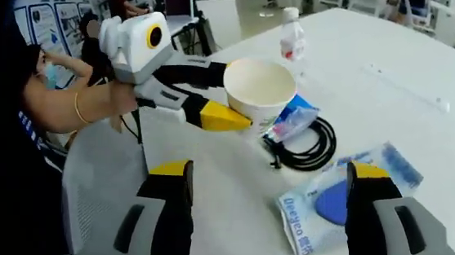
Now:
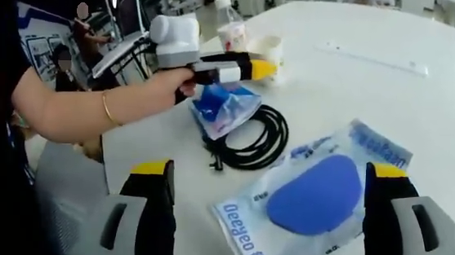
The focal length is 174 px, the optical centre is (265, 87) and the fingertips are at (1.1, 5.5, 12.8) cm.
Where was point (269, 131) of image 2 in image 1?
[321, 141]
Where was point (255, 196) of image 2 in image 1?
[308, 193]
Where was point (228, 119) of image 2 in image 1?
[290, 126]
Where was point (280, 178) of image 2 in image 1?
[328, 181]
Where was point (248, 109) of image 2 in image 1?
[307, 120]
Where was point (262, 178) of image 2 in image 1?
[315, 179]
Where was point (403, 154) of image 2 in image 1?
[417, 176]
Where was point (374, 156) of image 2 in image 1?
[396, 173]
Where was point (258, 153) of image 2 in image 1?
[311, 158]
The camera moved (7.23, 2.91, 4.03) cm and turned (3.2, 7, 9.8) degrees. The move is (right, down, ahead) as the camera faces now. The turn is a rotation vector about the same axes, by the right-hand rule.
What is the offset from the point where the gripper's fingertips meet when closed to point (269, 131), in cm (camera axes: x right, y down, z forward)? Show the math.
Match in image 1: (321, 141)
Lens distortion: too large to triangulate
Depth by eye: about 24.0 cm
Right of the camera: about 0.5 cm
Down from the camera: about 6.3 cm
Offset = (right, down, depth) - fingertips = (0.5, 6.3, 24.0) - (1.1, 5.5, 12.8) = (-0.6, 0.8, 11.2) cm
Between the fingers? no
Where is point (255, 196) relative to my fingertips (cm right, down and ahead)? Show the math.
Match in image 1: (308, 193)
Lens distortion: too large to triangulate
Depth by eye: about 16.3 cm
Right of the camera: about -1.1 cm
Down from the camera: about 12.0 cm
Offset = (right, down, depth) - fingertips = (-1.1, 12.0, 16.3) - (1.1, 5.5, 12.8) = (-2.2, 6.5, 3.5) cm
Between the fingers? no
